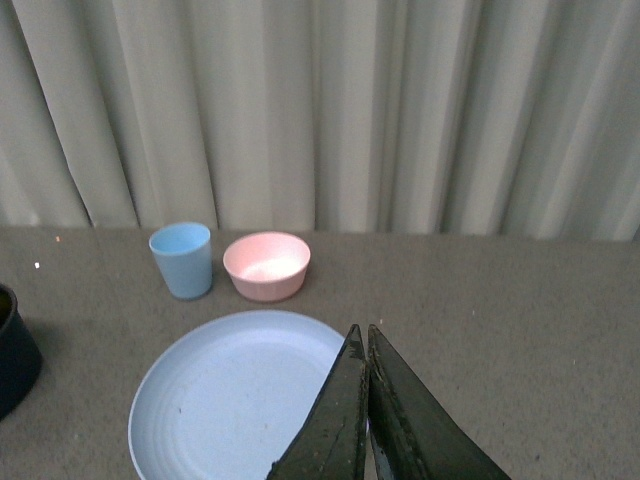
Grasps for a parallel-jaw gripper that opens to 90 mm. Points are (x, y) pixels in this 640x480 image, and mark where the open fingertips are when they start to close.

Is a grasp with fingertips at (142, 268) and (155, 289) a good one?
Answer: No

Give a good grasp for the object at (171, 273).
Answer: [[156, 277], [218, 256]]

